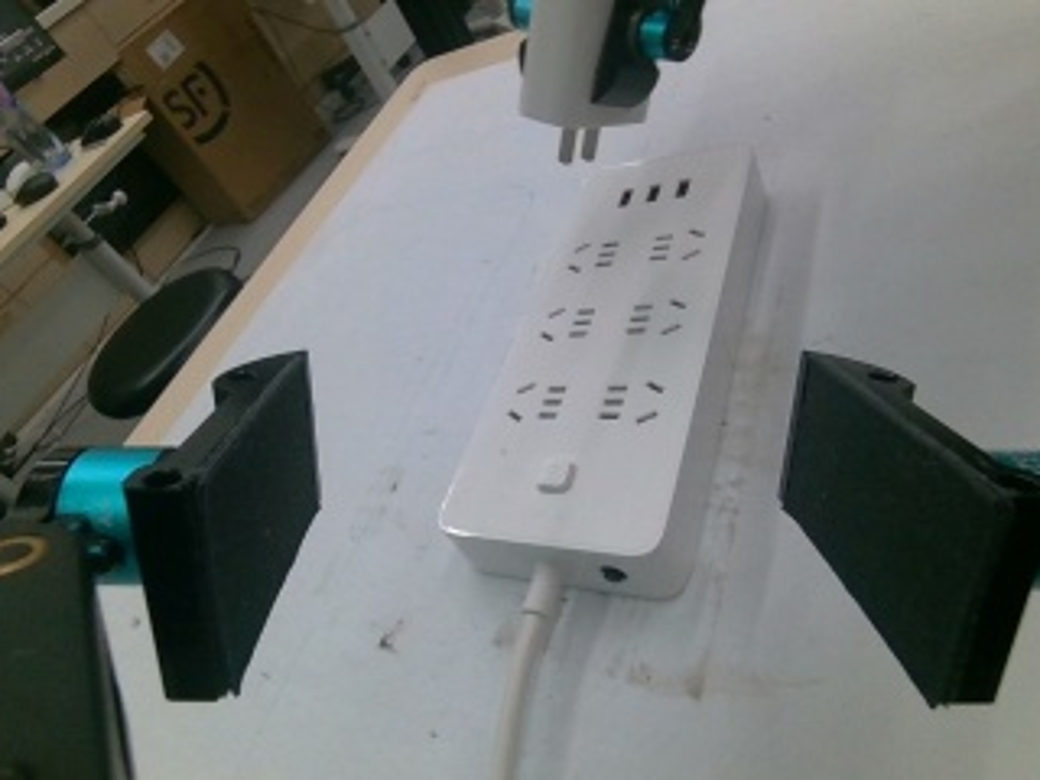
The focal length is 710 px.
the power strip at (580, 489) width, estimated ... 8.9 cm
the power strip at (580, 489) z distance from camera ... 24.1 cm
